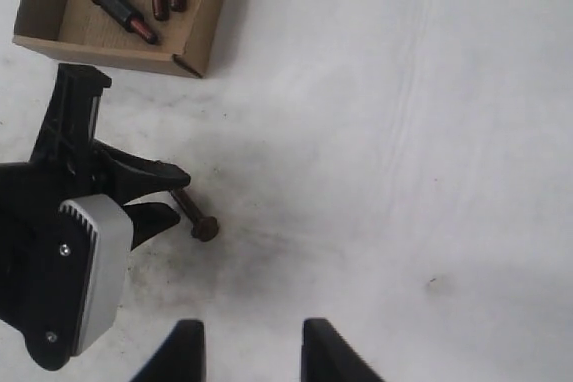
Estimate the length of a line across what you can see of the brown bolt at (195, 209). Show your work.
Actual size ≈ 3.9 cm
Endpoints: (187, 193), (210, 240)
Size in the image = √((210 − 187)² + (240 − 193)²) = 52 px
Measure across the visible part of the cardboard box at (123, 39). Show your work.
Actual size ≈ 15.5 cm
Endpoints: (14, 39), (212, 39)
Size in the image = 212 − 14 = 198 px
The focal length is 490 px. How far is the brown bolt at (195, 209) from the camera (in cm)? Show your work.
Depth = focal length × actual size ÷ size in the image = 490 × 3.9 ÷ 52 = 36.8 cm
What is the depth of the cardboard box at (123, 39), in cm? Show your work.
Depth = focal length × actual size ÷ size in the image = 490 × 15.5 ÷ 198 = 38.4 cm
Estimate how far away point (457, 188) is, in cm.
29.3
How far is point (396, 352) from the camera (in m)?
0.30
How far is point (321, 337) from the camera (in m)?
0.10
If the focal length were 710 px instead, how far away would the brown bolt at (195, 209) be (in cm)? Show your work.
Depth = focal length × actual size ÷ size in the image = 710 × 3.9 ÷ 52 = 53.2 cm
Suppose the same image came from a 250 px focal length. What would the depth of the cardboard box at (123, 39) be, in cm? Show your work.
Depth = focal length × actual size ÷ size in the image = 250 × 15.5 ÷ 198 = 19.6 cm
